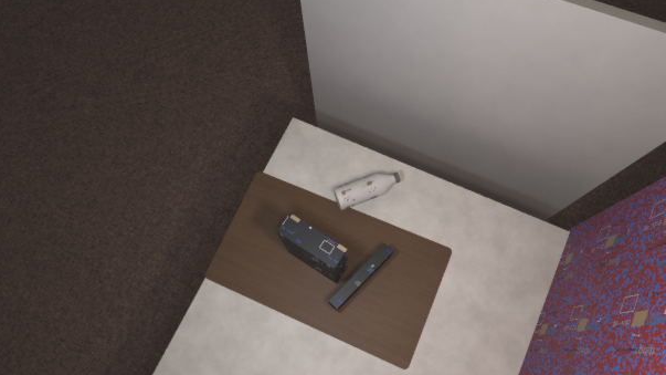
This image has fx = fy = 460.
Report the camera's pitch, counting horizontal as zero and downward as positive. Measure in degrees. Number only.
70
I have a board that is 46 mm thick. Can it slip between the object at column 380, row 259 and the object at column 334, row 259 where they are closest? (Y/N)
N
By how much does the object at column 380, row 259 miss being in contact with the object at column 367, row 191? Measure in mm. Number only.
136
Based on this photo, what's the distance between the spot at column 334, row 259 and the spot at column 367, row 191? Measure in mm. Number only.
297
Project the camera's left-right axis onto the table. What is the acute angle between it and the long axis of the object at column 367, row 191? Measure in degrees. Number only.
21
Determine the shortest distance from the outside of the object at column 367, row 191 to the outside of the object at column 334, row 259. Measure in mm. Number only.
121
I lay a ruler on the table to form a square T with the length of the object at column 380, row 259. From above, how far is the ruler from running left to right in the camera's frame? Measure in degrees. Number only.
49
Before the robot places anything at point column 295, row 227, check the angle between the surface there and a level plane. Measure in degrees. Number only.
0
